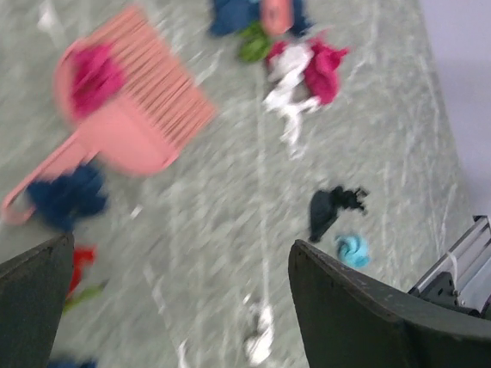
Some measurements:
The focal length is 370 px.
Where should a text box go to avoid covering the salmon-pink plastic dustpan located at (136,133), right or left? right
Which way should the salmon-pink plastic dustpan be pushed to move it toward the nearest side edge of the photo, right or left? left
